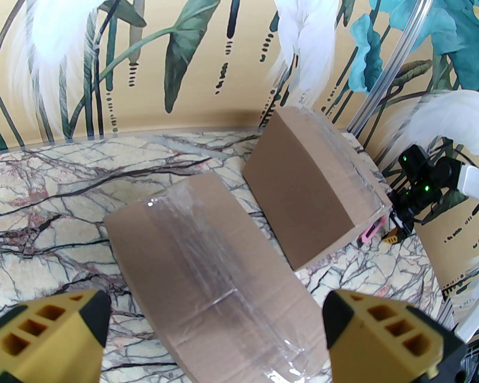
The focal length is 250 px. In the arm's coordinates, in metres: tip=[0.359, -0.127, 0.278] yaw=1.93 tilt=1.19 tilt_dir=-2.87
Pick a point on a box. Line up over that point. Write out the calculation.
Box: at (318, 196)
Where the gripper would land: (179, 328)
Gap right in the picture ≈ 0.188 m
Gap up in the picture ≈ 0.173 m
Picture right, in the arm's axes = (cos(yaw), sin(yaw)) = (cos(1.93), sin(1.93)) = (-0.352, 0.936)
Picture up, in the arm's axes = (-sin(yaw), cos(yaw)) = (-0.936, -0.352)
Move = gap right × picture right + gap up × picture up = 0.188 × (-0.352, 0.936) + 0.173 × (-0.936, -0.352) = (-0.228, 0.115) m
Target = tip + move = (0.359, -0.127) + (-0.228, 0.115) = (0.131, -0.012) m
Distance to move = √((-0.228)² + 0.115²) = 0.255 m
Already lined up (within 0.02 m)? 0.255 ≥ 0.02, so no
